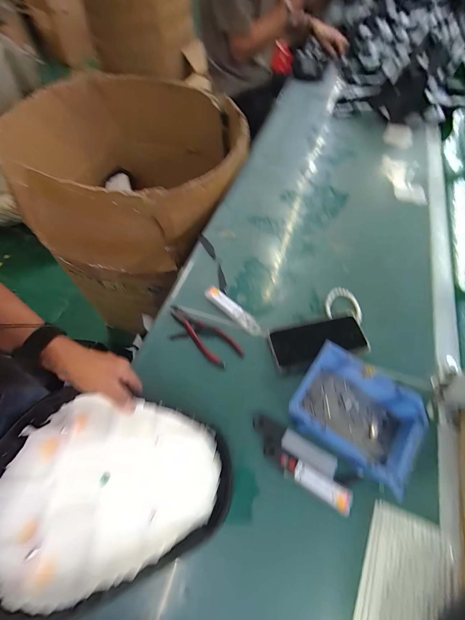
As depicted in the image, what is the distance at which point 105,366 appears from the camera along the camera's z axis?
34.6 cm

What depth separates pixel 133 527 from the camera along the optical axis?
0.288 m

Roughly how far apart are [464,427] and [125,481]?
1.602 ft

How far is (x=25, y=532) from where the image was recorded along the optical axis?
0.948 ft

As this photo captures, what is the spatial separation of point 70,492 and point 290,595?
0.388 meters

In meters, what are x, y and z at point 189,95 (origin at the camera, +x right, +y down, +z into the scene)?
(-0.141, -0.710, 0.884)

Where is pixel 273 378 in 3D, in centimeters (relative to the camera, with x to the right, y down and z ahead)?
(6.9, 11.5, 45.2)

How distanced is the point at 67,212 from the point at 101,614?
78.7 centimetres

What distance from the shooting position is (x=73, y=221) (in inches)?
27.51

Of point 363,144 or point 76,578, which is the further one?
point 363,144

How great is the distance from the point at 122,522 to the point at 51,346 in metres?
0.219

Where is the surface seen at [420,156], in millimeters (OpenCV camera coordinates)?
(525, -430, 746)

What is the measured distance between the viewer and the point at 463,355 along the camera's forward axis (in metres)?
0.502

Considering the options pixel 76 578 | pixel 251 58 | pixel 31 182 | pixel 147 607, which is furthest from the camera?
pixel 251 58

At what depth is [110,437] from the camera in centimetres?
34.9

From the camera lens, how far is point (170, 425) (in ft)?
1.171

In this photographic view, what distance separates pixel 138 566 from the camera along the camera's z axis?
0.266 m

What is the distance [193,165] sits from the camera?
1111 millimetres

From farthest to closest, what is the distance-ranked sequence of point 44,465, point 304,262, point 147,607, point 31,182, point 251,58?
point 251,58 > point 31,182 > point 304,262 > point 147,607 > point 44,465

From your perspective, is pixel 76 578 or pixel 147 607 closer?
pixel 76 578

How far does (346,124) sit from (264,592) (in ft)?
3.846

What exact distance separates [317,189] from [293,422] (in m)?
0.589

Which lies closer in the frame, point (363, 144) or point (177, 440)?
point (177, 440)
